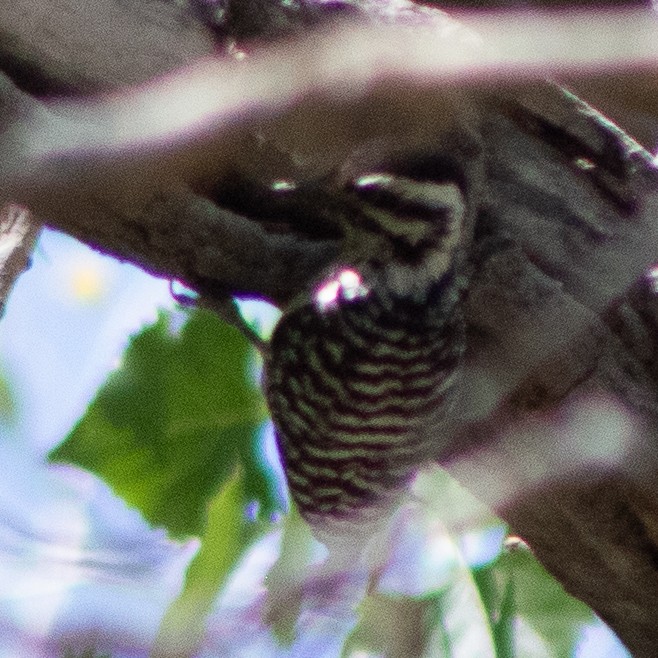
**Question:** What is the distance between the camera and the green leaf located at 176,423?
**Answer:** 0.573 meters.

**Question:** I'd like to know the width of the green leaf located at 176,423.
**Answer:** 0.070 meters.

